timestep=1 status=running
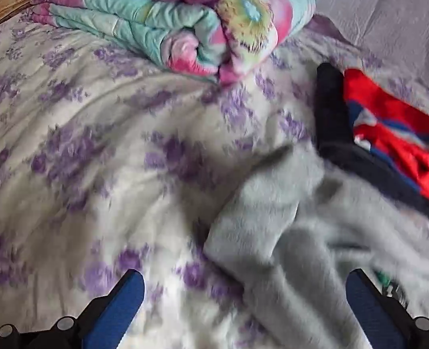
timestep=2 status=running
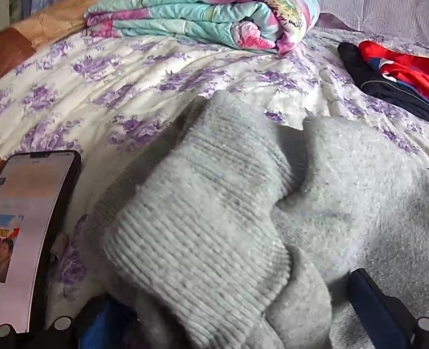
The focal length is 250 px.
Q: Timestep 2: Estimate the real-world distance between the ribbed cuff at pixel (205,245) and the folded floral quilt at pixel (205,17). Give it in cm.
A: 39.6
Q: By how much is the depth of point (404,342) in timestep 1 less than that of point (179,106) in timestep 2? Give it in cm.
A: 16.0
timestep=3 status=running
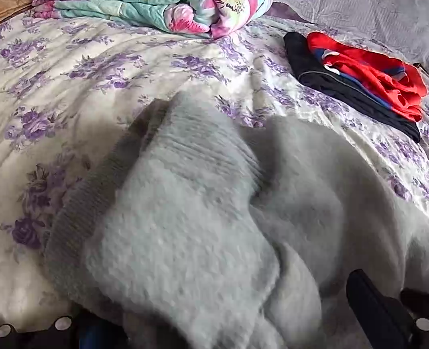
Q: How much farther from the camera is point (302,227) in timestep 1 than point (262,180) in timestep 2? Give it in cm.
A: 8.1
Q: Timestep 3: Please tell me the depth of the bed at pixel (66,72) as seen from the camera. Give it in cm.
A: 19.1
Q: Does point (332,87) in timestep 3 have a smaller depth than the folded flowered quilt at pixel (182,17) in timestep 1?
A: no
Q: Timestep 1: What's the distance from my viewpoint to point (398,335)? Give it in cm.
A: 4.9
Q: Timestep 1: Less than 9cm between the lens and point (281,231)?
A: no
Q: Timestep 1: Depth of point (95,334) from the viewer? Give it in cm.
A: 6.3
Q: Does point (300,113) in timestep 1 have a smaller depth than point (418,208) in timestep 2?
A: no
